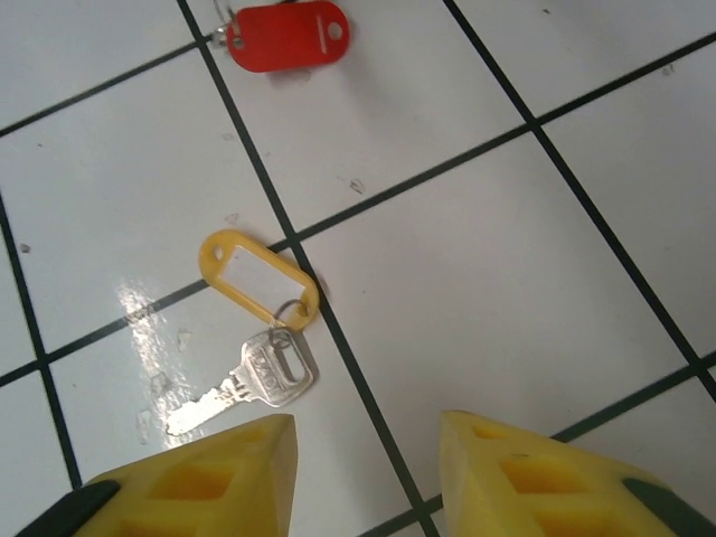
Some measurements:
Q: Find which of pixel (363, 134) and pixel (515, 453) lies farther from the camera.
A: Pixel (363, 134).
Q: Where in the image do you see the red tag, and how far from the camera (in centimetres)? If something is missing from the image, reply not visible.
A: (288, 35), 17 centimeters
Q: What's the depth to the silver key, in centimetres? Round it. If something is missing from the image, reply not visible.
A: ~15 centimeters.
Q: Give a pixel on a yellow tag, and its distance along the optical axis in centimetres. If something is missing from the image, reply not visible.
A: (257, 279), 16 centimeters
